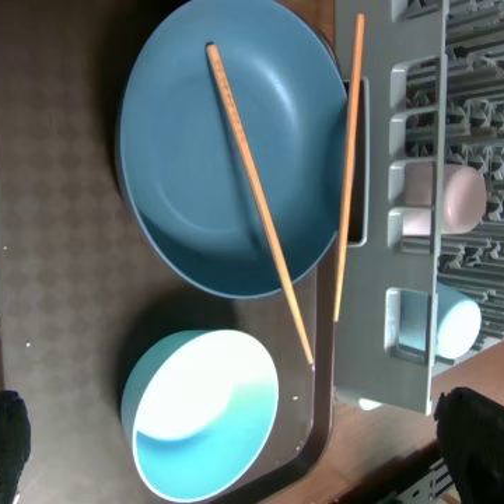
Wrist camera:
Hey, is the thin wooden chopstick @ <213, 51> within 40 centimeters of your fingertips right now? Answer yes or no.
yes

